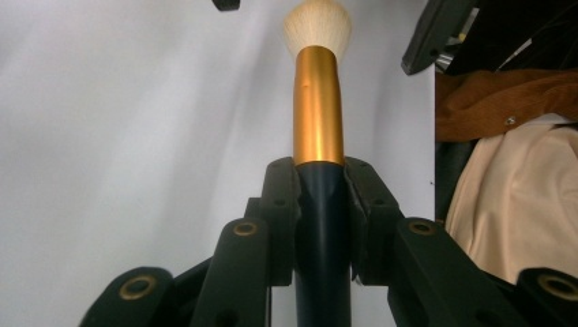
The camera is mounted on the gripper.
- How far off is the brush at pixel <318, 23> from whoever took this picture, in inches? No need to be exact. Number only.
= 4
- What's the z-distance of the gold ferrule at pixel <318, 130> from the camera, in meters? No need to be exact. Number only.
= 0.09
